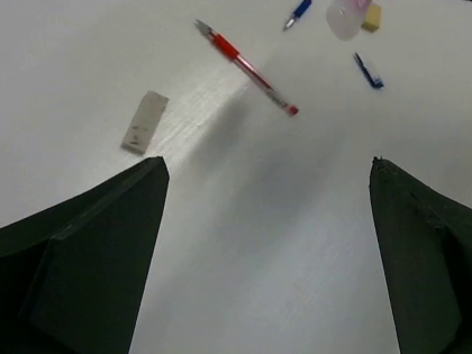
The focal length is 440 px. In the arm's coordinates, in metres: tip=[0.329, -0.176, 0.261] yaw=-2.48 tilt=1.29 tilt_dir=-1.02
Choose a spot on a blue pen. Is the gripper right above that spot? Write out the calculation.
Blue pen: at (306, 3)
Where the gripper would land: (162, 247)
Offset right in the image: about 0.132 m
Offset up in the image: about 0.272 m
Image right, in the arm's axes = (cos(yaw), sin(yaw)) = (cos(-2.48), sin(-2.48)) = (-0.789, -0.614)
Image up, in the arm's axes = (-sin(yaw), cos(yaw)) = (0.614, -0.789)
Move = offset right * image right + offset up * image up = 0.132 * (-0.789, -0.614) + 0.272 * (0.614, -0.789) = (0.063, -0.296) m
New position = tip + move = (0.329, -0.176) + (0.063, -0.296) = (0.392, -0.472) m
Length of the move = sqrt(0.063^2 + (-0.296)^2) = 0.303 m
Lined up (within 0.02 m)? 0.303 >= 0.02, so no
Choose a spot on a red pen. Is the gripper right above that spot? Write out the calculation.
Red pen: at (220, 43)
Where the gripper would land: (162, 247)
Offset right in the image: about 0.036 m
Offset up in the image: about 0.198 m
Image right, in the arm's axes = (cos(yaw), sin(yaw)) = (cos(-2.48), sin(-2.48)) = (-0.789, -0.614)
Image up, in the arm's axes = (-sin(yaw), cos(yaw)) = (0.614, -0.789)
Move = offset right * image right + offset up * image up = 0.036 * (-0.789, -0.614) + 0.198 * (0.614, -0.789) = (0.093, -0.178) m
New position = tip + move = (0.329, -0.176) + (0.093, -0.178) = (0.422, -0.354) m
Length of the move = sqrt(0.093^2 + (-0.178)^2) = 0.201 m
Lined up (within 0.02 m)? 0.201 >= 0.02, so no
